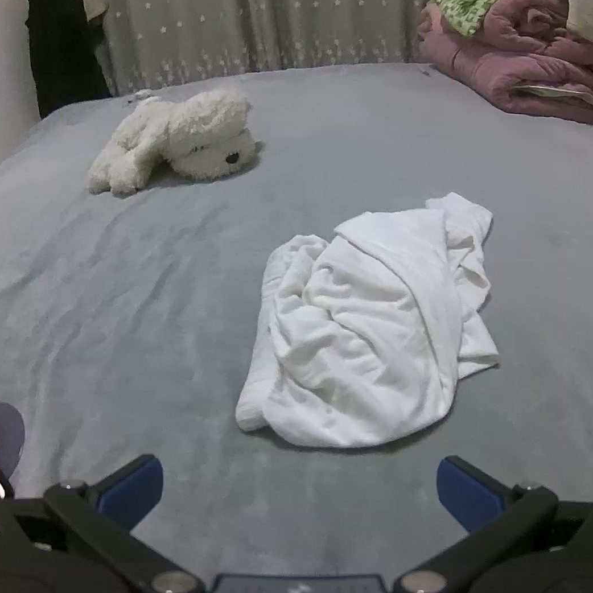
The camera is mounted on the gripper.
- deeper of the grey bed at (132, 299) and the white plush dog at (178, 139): the white plush dog
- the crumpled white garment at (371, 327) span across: 15cm
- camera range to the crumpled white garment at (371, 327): 24cm
